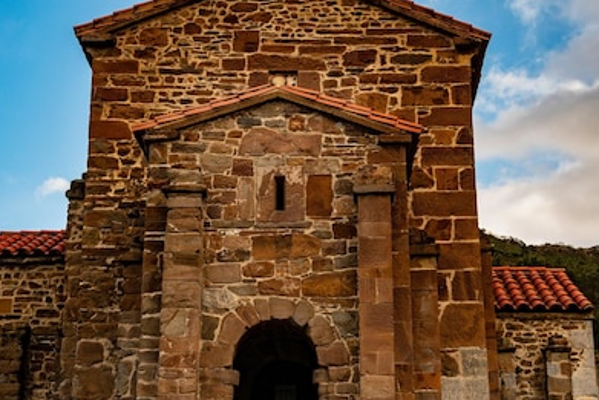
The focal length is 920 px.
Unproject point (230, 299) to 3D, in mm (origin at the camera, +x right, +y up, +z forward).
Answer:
(-1022, -1478, 13647)

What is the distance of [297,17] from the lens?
17825 mm

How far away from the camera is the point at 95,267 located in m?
16.7

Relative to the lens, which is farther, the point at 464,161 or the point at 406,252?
the point at 464,161

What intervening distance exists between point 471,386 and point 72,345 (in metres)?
7.03

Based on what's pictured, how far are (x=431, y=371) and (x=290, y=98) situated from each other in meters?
4.76

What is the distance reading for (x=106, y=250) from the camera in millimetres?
16769

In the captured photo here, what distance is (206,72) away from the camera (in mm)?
17585

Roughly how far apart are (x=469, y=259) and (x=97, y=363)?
22.1 ft

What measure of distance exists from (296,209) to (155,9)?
597 cm

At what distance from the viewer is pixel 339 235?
13849 mm

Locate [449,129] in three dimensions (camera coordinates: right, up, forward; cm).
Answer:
(281, 132, 1711)

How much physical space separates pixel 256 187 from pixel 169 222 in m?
1.44

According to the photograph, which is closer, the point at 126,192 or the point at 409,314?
the point at 409,314

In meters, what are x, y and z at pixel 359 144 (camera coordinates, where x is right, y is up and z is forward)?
(0.93, 0.86, 14.32)

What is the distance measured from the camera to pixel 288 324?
538 inches

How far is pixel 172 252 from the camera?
13669 millimetres

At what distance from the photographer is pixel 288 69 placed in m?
17.6

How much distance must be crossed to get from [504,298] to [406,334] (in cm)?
706

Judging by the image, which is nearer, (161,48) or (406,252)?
(406,252)

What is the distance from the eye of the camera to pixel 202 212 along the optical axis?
13.9m
